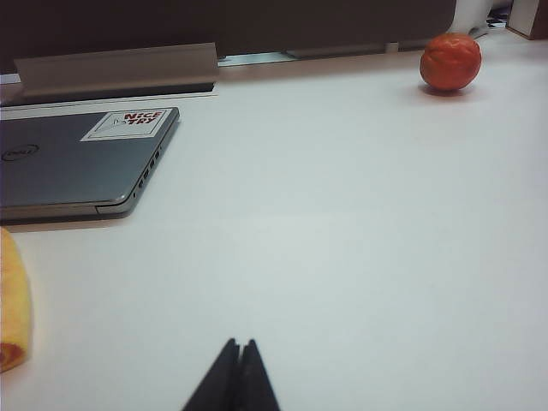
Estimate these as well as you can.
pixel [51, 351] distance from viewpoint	251 millimeters.
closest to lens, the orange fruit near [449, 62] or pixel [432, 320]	Pixel [432, 320].
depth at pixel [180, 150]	469 millimeters.
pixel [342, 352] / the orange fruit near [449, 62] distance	424 millimeters.
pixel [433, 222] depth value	322 millimeters.
